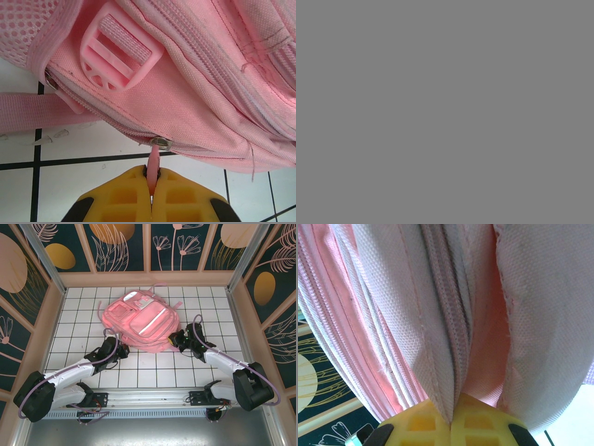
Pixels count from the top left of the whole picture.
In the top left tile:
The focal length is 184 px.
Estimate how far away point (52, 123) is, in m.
0.14
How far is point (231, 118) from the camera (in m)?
0.08
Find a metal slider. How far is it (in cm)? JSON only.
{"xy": [162, 142], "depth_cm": 8.3}
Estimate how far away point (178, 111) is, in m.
0.08
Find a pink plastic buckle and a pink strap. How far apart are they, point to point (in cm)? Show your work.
Pink plastic buckle: at (117, 57), depth ≈ 6.5 cm
Pink strap: at (27, 111), depth ≈ 12.7 cm
Offset in the image plane ≈ 7.5 cm
Depth offset = 12.7 − 6.5 = 6.2 cm
Total distance = √(offset in the image plane² + depth offset²) = √(7.5² + 6.2²) = 9.7 cm
